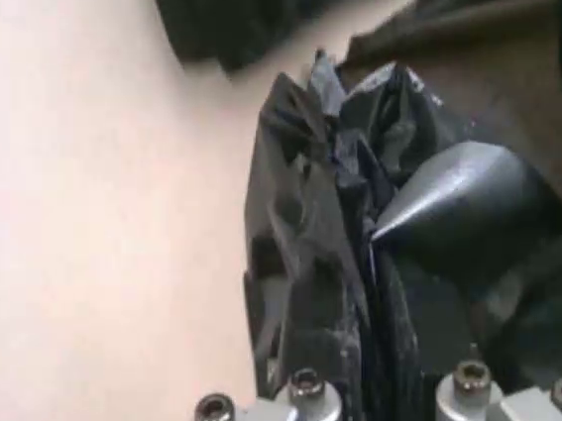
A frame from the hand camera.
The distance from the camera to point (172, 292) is 54.1 centimeters.
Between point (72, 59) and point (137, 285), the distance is 18.7 centimeters.
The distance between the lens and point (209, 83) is 46.4 centimeters.
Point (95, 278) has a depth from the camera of 50.6 centimeters.
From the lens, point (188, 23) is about 41.8 centimeters away.
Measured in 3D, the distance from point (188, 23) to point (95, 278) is 22.1 centimeters.
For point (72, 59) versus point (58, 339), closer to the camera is point (72, 59).
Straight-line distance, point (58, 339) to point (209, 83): 25.7 centimeters.
